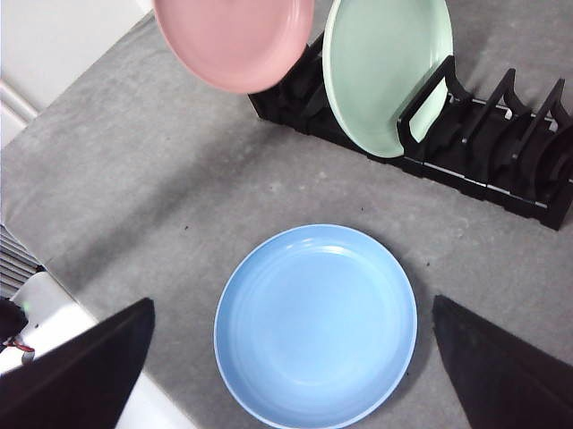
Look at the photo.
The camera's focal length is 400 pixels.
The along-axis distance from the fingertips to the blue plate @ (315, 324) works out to 226mm.
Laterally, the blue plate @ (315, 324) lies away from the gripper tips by 21mm right.
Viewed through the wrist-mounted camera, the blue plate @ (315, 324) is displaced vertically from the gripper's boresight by 174mm down.
